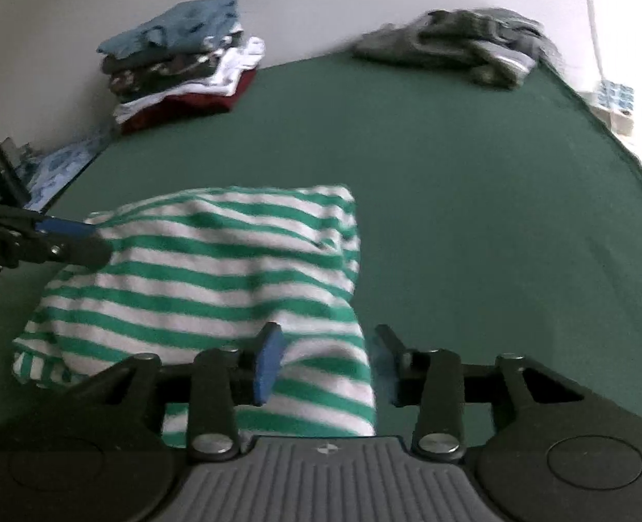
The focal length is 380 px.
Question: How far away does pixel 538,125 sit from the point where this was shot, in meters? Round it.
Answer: That's 0.34 meters.

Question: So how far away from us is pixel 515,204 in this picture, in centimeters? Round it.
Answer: 28 centimeters.

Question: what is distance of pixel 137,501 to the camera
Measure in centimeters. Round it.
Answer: Its depth is about 4 centimeters.

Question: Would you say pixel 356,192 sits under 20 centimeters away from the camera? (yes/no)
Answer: No.

